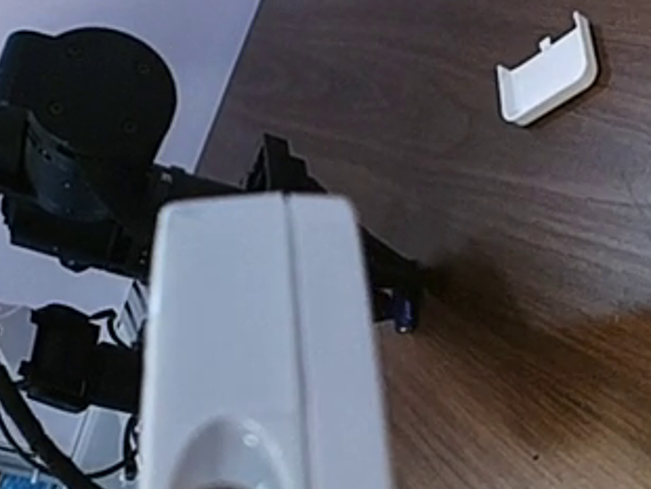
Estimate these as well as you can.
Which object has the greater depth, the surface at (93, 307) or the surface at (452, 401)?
The surface at (93, 307).
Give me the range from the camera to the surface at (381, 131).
45.8 centimetres.
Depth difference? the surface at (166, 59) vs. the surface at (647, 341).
53.0 centimetres.
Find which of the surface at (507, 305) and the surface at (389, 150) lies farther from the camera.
The surface at (389, 150).
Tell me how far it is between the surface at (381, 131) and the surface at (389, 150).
2.2 centimetres.
